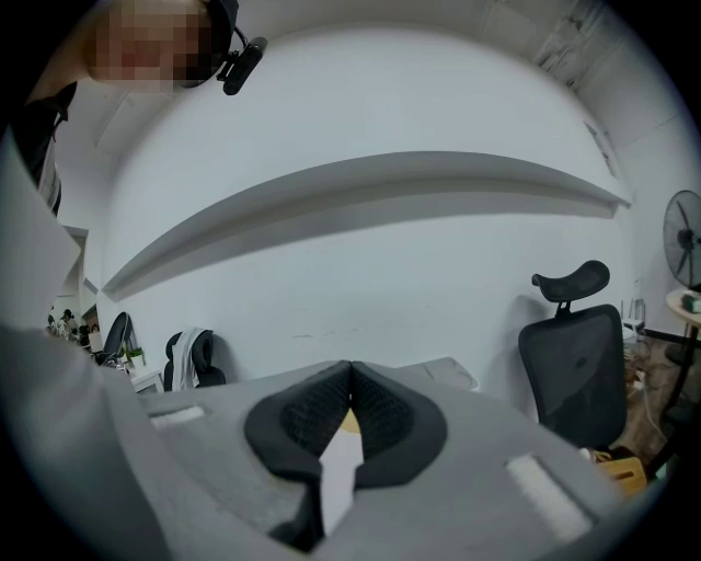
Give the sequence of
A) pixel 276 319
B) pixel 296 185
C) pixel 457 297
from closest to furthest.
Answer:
pixel 296 185 < pixel 457 297 < pixel 276 319

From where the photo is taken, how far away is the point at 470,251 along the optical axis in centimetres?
54.0

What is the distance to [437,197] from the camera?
1.800 feet

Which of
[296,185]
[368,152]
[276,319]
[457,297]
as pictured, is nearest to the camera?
[368,152]

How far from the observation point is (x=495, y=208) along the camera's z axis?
20.94 inches

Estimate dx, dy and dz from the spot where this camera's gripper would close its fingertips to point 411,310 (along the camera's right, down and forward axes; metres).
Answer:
(0.217, 0.057, 0.447)

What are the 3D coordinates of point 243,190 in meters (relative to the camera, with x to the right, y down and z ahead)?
(-0.335, -0.278, 0.427)

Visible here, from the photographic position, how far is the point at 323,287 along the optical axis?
575mm

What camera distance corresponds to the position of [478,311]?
1.759 feet

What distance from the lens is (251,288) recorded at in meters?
0.598

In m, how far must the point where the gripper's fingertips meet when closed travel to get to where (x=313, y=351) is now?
0.535

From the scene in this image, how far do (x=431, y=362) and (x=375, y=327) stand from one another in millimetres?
249

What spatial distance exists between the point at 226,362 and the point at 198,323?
9.26 inches

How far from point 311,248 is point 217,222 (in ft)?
1.456

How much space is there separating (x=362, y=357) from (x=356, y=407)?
1.662 ft

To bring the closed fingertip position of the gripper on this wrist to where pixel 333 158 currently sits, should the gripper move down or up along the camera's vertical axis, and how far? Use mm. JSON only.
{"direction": "up", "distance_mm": 394}

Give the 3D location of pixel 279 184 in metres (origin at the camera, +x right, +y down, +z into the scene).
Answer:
(-0.224, -0.297, 0.455)

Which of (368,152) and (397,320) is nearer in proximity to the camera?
(368,152)

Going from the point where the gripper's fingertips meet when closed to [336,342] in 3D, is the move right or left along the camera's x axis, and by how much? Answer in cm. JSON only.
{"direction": "left", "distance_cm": 4.5}

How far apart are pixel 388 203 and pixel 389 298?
342 mm

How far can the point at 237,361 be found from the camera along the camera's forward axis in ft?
1.996

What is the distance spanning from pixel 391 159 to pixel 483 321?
2.179ft

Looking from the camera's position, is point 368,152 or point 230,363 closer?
point 368,152

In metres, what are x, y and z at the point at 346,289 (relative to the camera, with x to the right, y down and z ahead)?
(-0.016, 0.037, 0.570)

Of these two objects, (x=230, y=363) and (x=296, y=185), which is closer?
(x=296, y=185)

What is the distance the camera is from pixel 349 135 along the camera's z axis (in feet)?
1.318

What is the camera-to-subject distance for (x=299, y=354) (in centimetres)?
58.3
